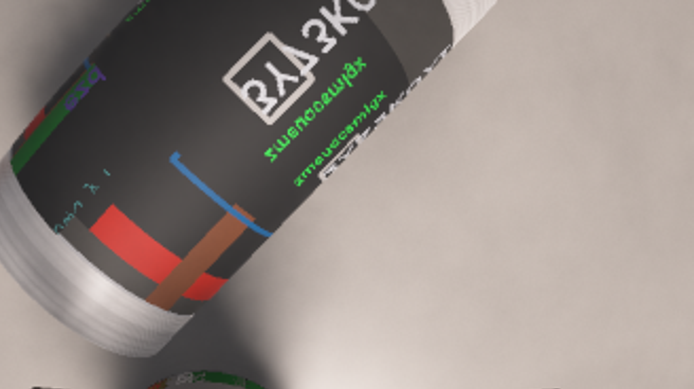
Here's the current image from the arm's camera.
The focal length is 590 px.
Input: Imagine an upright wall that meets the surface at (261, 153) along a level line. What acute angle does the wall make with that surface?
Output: around 63°
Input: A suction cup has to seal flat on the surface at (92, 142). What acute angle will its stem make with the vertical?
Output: around 23°
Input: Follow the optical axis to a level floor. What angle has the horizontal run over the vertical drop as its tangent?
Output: around 13°
